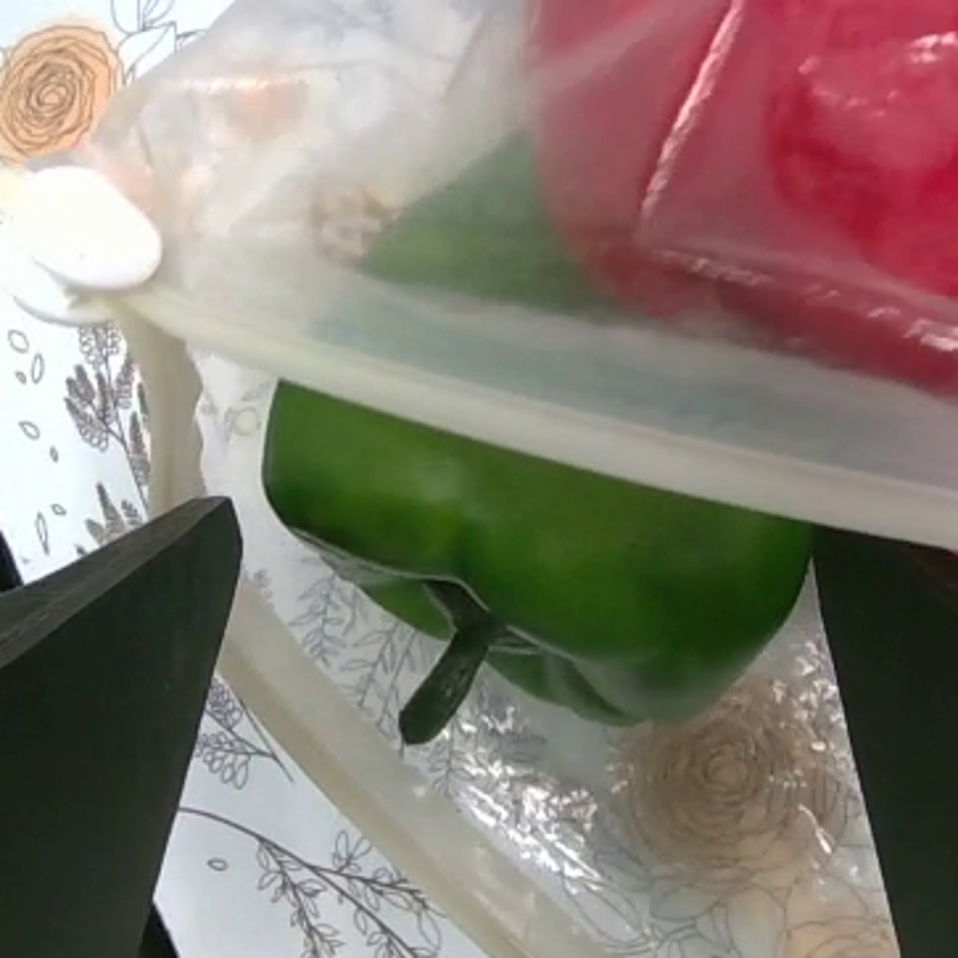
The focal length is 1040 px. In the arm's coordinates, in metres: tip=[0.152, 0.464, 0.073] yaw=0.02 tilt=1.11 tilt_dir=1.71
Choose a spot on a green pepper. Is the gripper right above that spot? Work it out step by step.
Green pepper: at (616, 597)
Spot straight below the gripper: (521, 524)
Gap right in the picture: about 0.016 m
Gap up in the picture: about -0.010 m
Picture right, in the arm's axes = (cos(yaw), sin(yaw)) = (cos(0.02), sin(0.02)) = (1.000, 0.020)
Picture up, in the arm's axes = (-sin(yaw), cos(yaw)) = (-0.020, 1.000)
Move = gap right * picture right + gap up * picture up = 0.016 * (1.000, 0.020) + (-0.010) * (-0.020, 1.000) = (0.016, -0.010) m
Goal = tip + move = (0.152, 0.464) + (0.016, -0.010) = (0.168, 0.454) m
Distance to move = sqrt(0.016^2 + (-0.010)^2) = 0.019 m
Lined up (within 0.02 m)? 0.019 < 0.02, so yes
